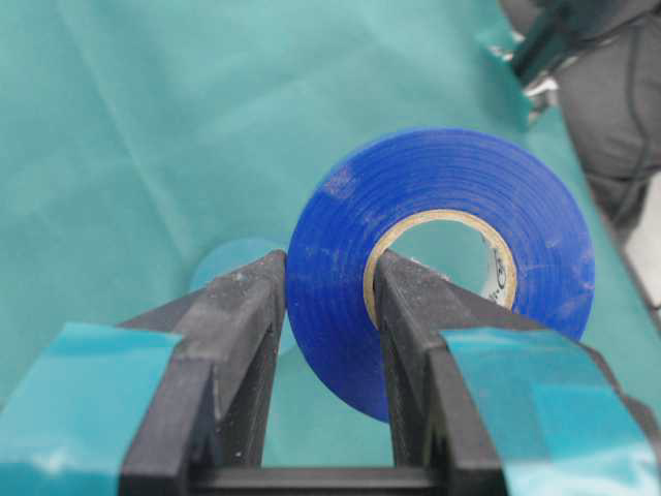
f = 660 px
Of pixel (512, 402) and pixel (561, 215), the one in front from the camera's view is pixel (512, 402).
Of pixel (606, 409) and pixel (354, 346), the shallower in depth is pixel (606, 409).
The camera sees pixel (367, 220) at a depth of 5.8 inches.
